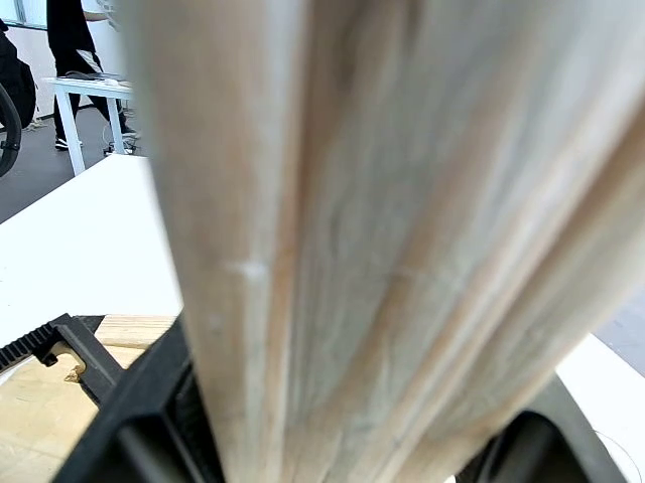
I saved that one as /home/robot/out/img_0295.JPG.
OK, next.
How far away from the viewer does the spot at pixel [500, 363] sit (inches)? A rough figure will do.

Approximately 2 in.

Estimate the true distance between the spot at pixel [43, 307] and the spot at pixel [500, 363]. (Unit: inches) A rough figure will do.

14 in or so.

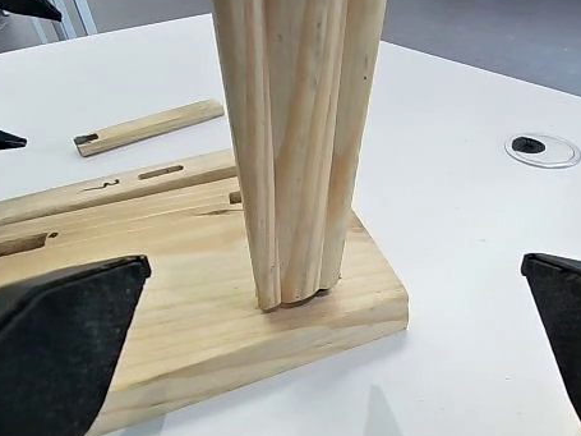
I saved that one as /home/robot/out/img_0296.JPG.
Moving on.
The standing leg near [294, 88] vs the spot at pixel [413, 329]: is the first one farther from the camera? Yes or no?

No

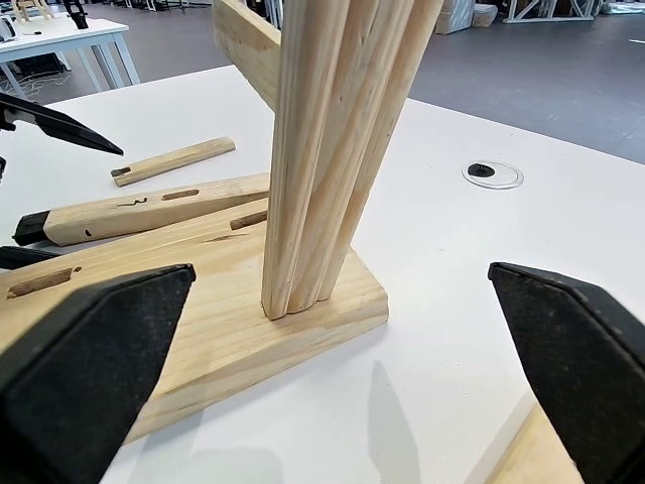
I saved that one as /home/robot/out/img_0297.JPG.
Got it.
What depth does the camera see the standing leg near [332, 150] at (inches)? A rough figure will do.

Roughly 4 in from the viewpoint.

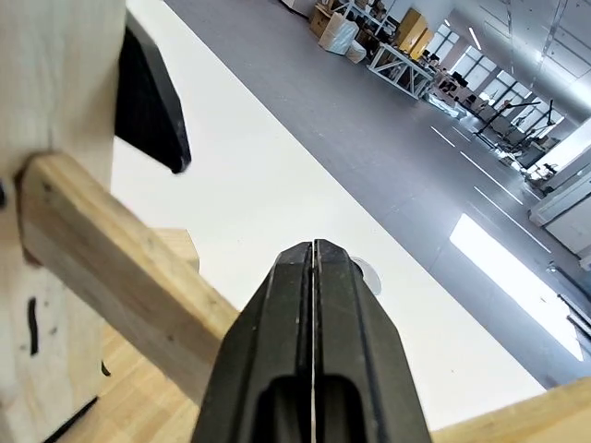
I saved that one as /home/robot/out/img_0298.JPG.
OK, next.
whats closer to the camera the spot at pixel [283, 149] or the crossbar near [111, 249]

That would be the crossbar near [111, 249].

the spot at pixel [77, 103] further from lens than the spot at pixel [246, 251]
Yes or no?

No

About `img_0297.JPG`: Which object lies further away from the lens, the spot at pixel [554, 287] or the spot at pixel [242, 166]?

The spot at pixel [242, 166] is further away.

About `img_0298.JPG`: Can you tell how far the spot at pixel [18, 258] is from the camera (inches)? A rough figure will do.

The camera is 3 in from the spot at pixel [18, 258].

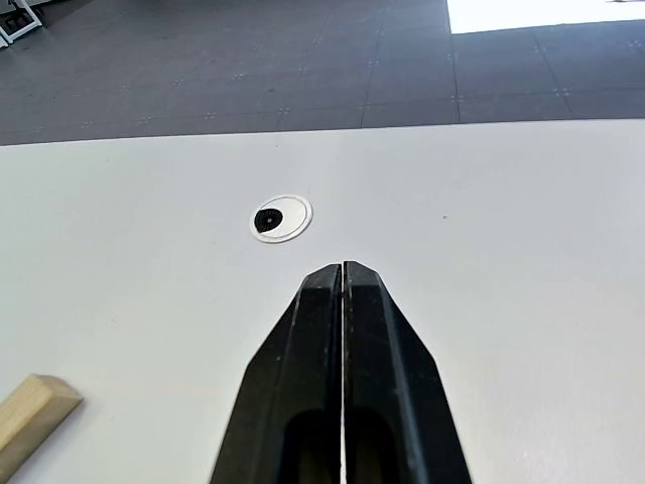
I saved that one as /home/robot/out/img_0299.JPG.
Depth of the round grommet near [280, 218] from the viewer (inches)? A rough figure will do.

About 11 in from the camera.

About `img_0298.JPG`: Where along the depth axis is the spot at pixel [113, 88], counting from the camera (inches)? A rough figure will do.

The camera is 3 in from the spot at pixel [113, 88].

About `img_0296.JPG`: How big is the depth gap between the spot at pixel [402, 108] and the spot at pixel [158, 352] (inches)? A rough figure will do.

Something like 9 in.

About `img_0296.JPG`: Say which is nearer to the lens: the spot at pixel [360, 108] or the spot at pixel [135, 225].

That would be the spot at pixel [360, 108].

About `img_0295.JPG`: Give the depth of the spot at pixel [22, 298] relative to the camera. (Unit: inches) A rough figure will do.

The camera is 11 in from the spot at pixel [22, 298].

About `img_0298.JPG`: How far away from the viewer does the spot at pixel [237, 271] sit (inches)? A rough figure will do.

Roughly 11 in from the viewpoint.

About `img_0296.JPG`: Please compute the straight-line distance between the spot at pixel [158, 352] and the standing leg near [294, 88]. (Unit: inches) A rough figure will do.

It comes to 5 in.

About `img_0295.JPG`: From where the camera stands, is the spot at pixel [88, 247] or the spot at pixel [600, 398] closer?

Going with the spot at pixel [600, 398].

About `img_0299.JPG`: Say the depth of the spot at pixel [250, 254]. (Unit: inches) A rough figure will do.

11 in from the camera.

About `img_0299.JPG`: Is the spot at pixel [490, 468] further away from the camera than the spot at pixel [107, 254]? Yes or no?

No

